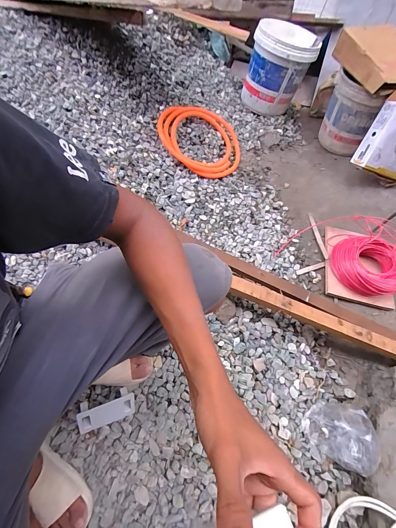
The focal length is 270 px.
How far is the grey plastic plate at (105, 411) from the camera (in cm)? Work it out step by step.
Edge pixels: (76, 420), (134, 400)
Physical span ≈ 13.9 cm
Span in the image = √((134 - 76)² + (420 - 400)²) = 61 px
Depth = focal length × physical span / span in the image = 270 × 13.9 / 61 = 61.5 cm
